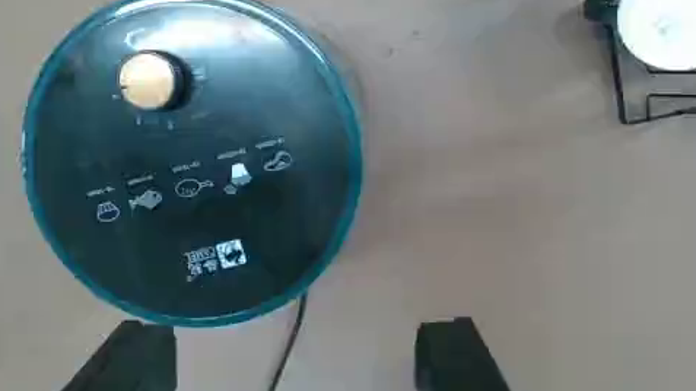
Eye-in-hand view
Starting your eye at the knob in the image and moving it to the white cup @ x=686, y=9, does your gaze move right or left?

right

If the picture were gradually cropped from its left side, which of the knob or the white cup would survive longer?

the white cup

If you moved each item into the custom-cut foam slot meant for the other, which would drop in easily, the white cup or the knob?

the knob

